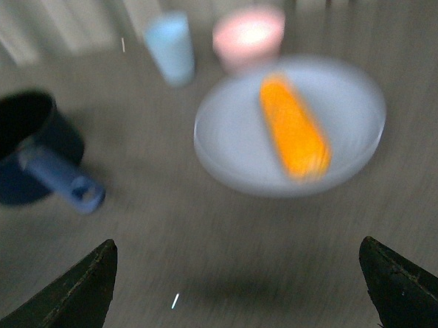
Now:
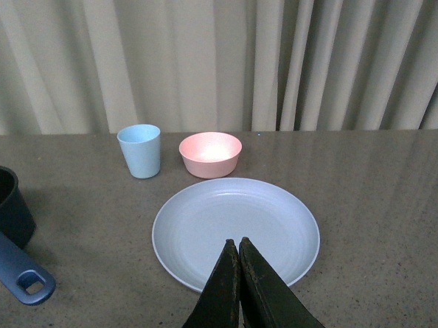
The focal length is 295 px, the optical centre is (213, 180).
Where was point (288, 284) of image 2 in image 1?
[346, 169]
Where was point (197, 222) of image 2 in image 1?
[242, 116]
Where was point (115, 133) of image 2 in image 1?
[141, 32]
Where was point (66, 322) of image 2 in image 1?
[129, 223]
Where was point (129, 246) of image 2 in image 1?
[175, 149]
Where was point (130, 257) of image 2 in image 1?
[177, 160]
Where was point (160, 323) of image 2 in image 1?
[214, 215]
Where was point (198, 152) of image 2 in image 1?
[235, 38]
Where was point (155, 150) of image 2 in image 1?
[186, 43]
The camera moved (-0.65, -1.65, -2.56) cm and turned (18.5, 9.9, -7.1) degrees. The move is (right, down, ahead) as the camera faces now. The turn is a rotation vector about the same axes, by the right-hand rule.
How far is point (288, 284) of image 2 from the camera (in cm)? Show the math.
Match in image 1: (346, 169)
Lens distortion: small
Without the rotation = (346, 169) rotated by (-18.5, -9.9, 7.1) degrees = (288, 278)
Parallax in y = 278 - 284 = -6 px, too small to triangulate
Depth by eye ≈ 31.8 cm
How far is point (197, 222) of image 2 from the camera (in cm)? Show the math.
Match in image 1: (242, 116)
Lens distortion: small
Without the rotation = (242, 116) rotated by (-18.5, -9.9, 7.1) degrees = (192, 213)
Parallax in y = 213 - 222 = -9 px, too small to triangulate
Depth by eye ≈ 43.0 cm
